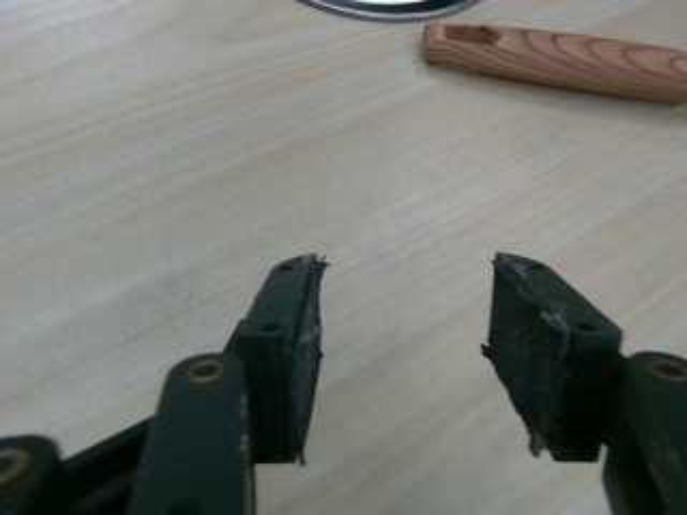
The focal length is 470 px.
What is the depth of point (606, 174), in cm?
19.3
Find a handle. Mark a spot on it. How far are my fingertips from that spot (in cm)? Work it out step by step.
Where the fingertips would meet: pixel (409, 288), depth ≈ 11.4 cm
Handle: pixel (572, 61), depth ≈ 19.1 cm
Ahead = object depth - fingertip depth = 19.1 - 11.4 = 7.7 cm
Right of the fingertips ≈ 7.4 cm
Down from the fingertips ≈ -8.9 cm
Straight-line distance = √(ahead² + right² + down²) = √(7.7² + 7.4² + (-8.9)²) = 13.9 cm
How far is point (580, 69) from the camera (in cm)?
19.2
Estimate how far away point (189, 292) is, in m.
0.146
